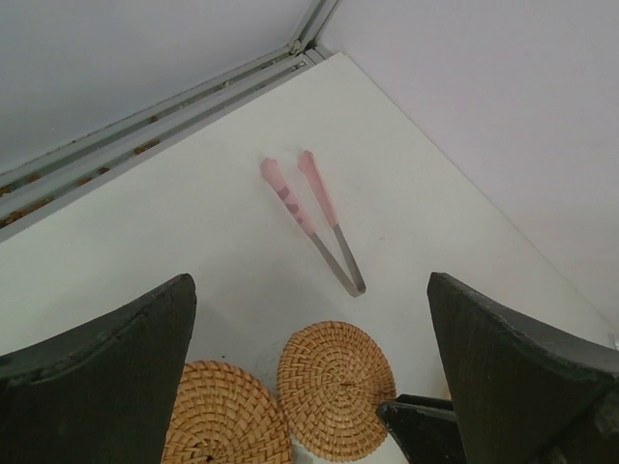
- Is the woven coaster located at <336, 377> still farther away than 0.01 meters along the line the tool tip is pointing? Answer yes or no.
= yes
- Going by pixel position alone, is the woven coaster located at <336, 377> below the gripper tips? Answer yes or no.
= yes
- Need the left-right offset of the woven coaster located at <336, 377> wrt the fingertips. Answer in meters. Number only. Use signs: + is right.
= +0.016
